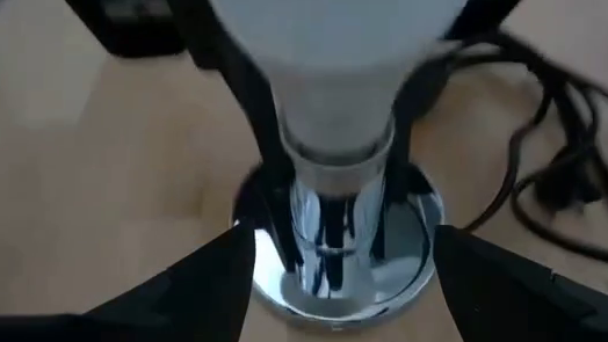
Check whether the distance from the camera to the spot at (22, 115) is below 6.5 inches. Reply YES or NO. NO
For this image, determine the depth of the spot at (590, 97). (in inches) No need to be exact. The camera is 9 inches from the spot at (590, 97).
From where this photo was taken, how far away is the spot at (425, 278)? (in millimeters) About 167 millimeters.
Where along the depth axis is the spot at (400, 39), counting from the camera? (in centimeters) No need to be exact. Looks like 7 centimeters.
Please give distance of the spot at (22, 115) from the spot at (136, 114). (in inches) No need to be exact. Roughly 3 inches.
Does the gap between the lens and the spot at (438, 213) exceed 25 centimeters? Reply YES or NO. NO
